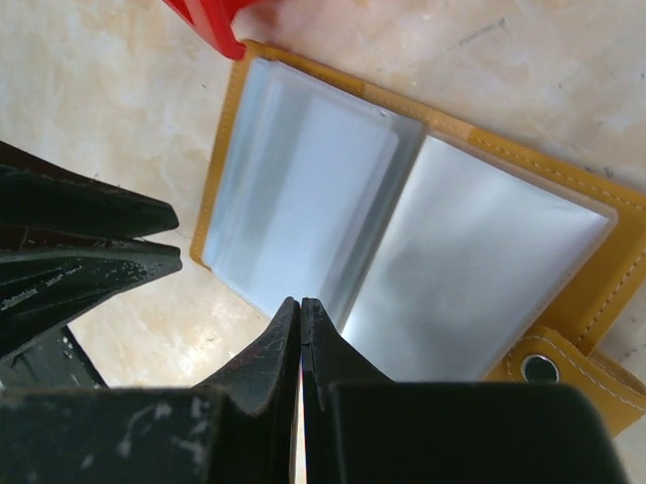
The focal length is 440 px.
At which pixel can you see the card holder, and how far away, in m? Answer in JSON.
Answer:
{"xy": [452, 262], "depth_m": 0.136}

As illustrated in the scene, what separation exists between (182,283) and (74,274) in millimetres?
83

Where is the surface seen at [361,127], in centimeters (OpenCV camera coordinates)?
(1.3, -3.8, 14.7)

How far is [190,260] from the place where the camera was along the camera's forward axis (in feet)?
0.727

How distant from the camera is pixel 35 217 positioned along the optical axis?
152 millimetres

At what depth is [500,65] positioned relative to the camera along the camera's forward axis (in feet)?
0.433

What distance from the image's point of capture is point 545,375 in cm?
12.3

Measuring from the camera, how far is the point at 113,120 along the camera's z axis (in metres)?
0.236

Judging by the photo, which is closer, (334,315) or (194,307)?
(334,315)

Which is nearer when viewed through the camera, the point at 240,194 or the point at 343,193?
the point at 343,193

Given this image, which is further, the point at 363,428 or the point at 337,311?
the point at 337,311

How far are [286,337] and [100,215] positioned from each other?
4.00 inches

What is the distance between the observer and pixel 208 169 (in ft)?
0.669

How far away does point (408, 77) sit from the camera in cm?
14.7

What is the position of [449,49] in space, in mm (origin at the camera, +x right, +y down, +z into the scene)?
(40, -61, 139)

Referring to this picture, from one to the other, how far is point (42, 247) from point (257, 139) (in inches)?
3.32

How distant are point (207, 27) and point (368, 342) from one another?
12.2cm

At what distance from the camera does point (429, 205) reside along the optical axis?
0.140 m
